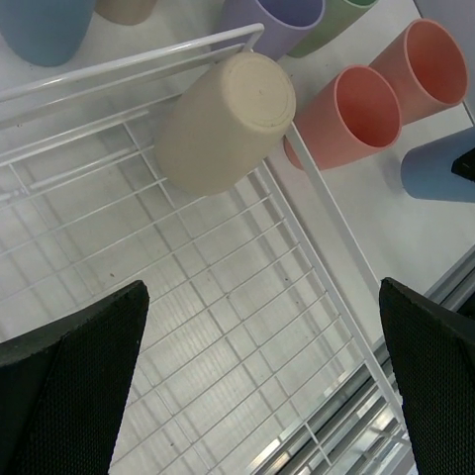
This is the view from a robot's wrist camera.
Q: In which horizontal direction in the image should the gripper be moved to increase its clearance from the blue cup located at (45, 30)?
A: right
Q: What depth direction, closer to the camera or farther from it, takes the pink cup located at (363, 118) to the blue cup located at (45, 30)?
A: closer
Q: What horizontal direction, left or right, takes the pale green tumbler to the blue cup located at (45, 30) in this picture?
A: left
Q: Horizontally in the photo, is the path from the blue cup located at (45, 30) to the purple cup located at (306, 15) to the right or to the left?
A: right
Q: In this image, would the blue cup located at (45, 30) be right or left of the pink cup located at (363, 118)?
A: left
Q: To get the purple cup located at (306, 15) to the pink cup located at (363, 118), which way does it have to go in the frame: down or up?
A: down
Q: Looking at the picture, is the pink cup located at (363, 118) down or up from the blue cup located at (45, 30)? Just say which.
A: down
